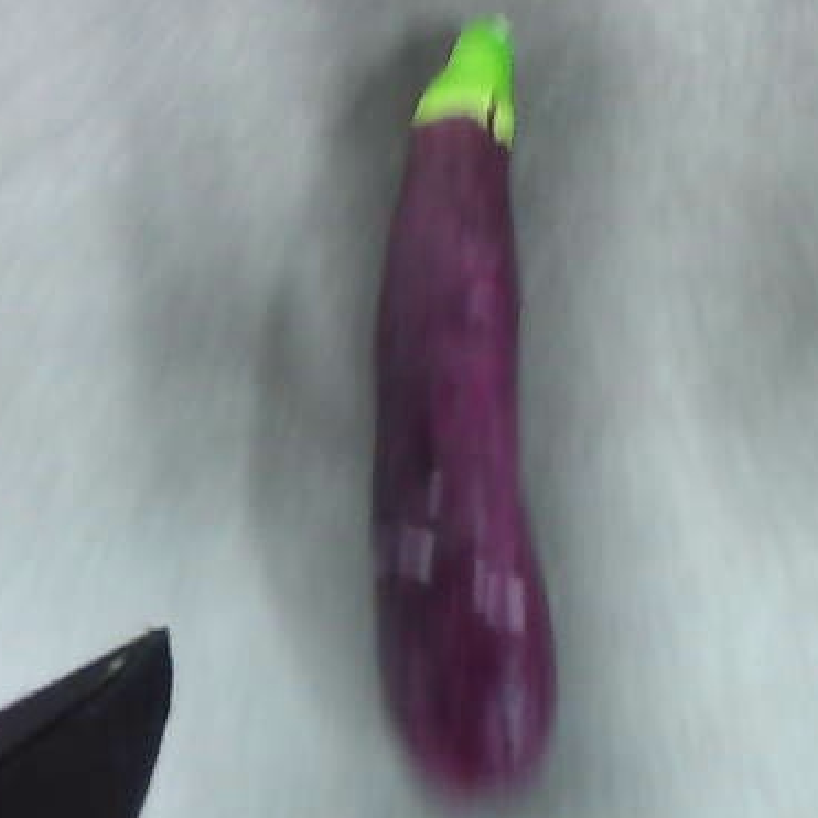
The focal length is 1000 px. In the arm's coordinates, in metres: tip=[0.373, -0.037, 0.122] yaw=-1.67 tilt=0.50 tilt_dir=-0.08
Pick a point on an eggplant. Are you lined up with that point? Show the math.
Eggplant: at (459, 587)
Going straight down, the gripper lands at: (517, 637)
Offset right in the picture ≈ -0.012 m
Offset up in the picture ≈ 0.011 m
Picture right, in the arm's axes = (cos(yaw), sin(yaw)) = (cos(-1.67), sin(-1.67)) = (-0.099, -0.995)
Picture up, in the arm's axes = (-sin(yaw), cos(yaw)) = (0.995, -0.099)
Move = offset right × picture right + offset up × picture up = -0.012 × (-0.099, -0.995) + 0.011 × (0.995, -0.099) = (0.012, 0.011) m
Goal = tip + move = (0.373, -0.037) + (0.012, 0.011) = (0.385, -0.026) m
Length of the move = √(0.012² + 0.011²) = 0.016 m
Lined up (within 0.02 m)? 0.016 < 0.02, so yes
